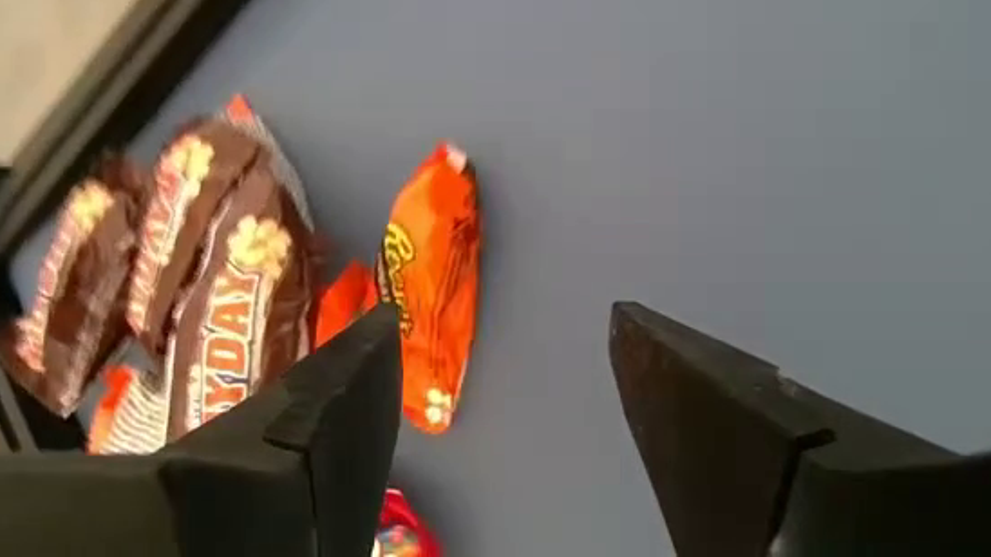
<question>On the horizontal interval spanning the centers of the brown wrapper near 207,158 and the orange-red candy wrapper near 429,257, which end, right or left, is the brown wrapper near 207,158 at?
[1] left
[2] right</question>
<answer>[1] left</answer>
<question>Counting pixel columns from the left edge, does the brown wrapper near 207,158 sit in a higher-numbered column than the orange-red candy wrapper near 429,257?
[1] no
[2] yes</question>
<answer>[1] no</answer>
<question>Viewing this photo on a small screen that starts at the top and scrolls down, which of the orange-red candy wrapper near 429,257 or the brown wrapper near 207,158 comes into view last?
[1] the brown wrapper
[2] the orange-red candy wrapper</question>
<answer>[2] the orange-red candy wrapper</answer>
